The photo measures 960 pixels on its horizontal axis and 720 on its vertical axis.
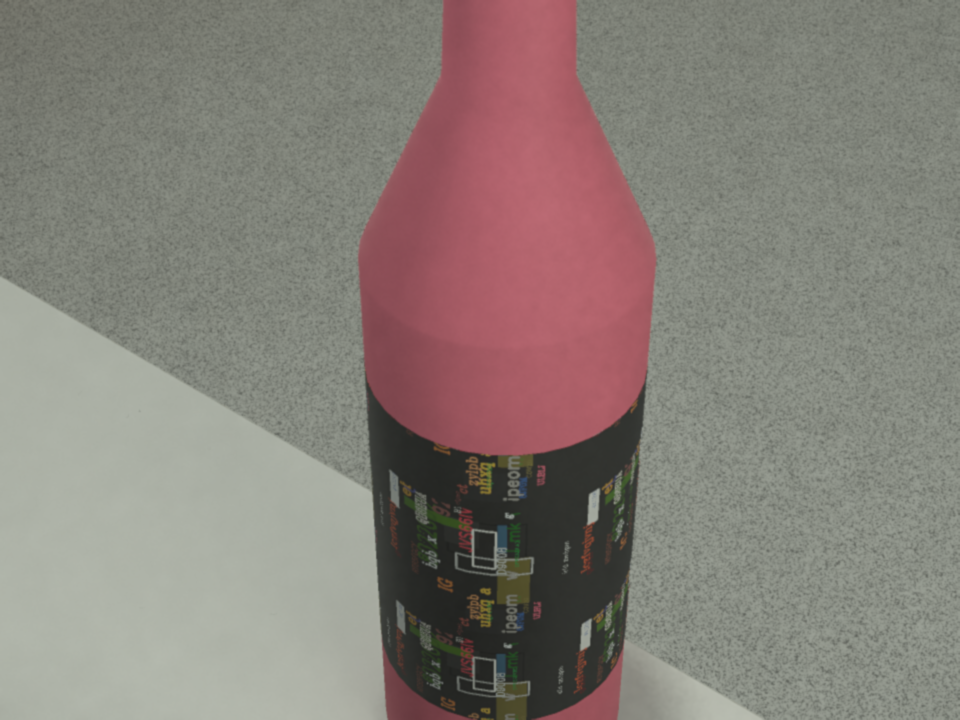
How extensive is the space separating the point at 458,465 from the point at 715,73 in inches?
71.35

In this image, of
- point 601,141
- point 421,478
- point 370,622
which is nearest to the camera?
point 601,141

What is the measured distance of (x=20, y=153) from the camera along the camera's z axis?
6.722 ft

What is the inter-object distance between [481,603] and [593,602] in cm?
3.4

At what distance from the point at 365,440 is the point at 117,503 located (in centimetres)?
105.0

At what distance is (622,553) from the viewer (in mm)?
485

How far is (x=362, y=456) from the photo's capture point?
166.0cm

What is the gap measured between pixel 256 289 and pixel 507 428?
1.452 metres

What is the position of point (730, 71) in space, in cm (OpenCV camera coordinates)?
(31.9, -36.8, 218.4)

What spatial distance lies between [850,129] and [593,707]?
1665 millimetres

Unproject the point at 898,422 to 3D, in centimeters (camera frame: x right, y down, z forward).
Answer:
(41.4, 6.2, 169.5)

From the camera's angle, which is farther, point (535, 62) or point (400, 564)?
point (400, 564)

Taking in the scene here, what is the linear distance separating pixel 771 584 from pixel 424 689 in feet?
3.512

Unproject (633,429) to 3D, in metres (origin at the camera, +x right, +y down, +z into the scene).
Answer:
(0.041, 0.018, 0.454)

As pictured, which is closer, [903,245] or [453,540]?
[453,540]

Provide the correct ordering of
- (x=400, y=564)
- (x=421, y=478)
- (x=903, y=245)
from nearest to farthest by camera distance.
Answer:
(x=421, y=478), (x=400, y=564), (x=903, y=245)

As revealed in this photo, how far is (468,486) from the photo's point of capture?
1.448 feet

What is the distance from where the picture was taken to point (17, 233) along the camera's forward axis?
6.332 ft

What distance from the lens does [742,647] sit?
4.864 feet

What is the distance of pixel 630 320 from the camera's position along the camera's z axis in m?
0.422

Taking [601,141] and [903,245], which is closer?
[601,141]

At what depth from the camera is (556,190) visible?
0.399m

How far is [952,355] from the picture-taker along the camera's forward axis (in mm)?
1770
